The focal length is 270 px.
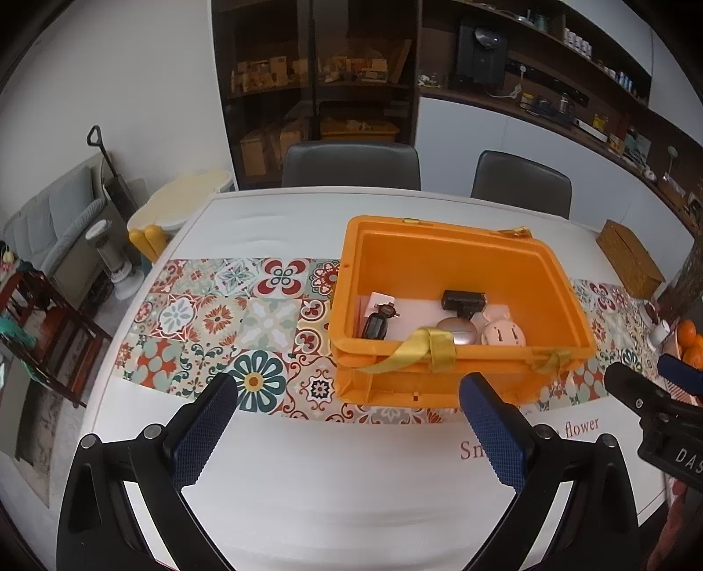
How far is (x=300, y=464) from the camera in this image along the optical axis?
0.272m

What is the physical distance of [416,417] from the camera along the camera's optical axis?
31.0 cm

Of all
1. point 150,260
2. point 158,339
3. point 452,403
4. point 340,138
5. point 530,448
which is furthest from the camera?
point 150,260

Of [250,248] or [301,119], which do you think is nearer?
[250,248]

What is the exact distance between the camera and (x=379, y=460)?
10.85 inches

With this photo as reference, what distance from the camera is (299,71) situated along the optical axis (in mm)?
858

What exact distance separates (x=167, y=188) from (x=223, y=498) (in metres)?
1.762

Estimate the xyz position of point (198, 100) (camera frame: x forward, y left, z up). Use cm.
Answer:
(105.7, 85.9, 113.7)

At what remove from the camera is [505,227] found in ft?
1.931

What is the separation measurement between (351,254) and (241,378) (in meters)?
0.225

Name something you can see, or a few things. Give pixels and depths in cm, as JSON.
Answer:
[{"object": "bin", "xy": [462, 351], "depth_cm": 20.9}]

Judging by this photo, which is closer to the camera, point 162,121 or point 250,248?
point 250,248

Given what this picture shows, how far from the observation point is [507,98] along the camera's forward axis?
3.217 feet

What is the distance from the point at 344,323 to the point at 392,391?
13.5 centimetres

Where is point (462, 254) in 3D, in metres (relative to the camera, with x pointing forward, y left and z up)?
(0.340, -0.154, 0.059)

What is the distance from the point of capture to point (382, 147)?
644mm

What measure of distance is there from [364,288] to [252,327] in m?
0.181

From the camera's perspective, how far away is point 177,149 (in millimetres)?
1279
